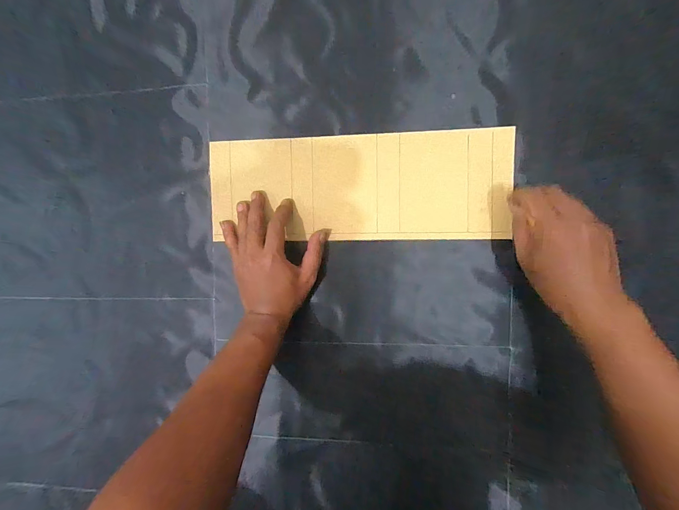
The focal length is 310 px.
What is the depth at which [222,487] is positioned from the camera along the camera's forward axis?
9.90 inches

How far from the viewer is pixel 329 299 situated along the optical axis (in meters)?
0.407

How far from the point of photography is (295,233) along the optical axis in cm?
39.8

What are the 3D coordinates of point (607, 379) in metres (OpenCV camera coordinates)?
(0.232, 0.108, 0.271)

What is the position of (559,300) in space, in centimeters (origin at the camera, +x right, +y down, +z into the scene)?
(20.8, 4.3, 29.6)

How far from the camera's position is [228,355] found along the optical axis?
317 millimetres

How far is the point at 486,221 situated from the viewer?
0.370m

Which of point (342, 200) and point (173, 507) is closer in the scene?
point (173, 507)

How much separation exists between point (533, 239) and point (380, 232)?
0.162 metres

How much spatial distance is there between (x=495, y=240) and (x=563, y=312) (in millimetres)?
107

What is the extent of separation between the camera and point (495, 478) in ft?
1.264

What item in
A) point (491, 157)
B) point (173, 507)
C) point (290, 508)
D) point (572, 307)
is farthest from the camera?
point (290, 508)

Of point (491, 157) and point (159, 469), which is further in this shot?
point (491, 157)

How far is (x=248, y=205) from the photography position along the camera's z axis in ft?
1.295

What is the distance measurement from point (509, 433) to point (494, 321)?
139 mm

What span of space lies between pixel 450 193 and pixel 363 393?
28.2 cm

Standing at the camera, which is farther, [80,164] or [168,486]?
[80,164]

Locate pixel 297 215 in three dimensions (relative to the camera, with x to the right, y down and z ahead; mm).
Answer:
(-53, -50, 399)

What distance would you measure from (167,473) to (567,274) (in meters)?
0.367

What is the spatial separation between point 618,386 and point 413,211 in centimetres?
24.9

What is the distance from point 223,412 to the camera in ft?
0.923

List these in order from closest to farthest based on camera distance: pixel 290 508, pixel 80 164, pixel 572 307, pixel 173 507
1. pixel 173 507
2. pixel 572 307
3. pixel 290 508
4. pixel 80 164

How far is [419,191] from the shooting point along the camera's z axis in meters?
0.381
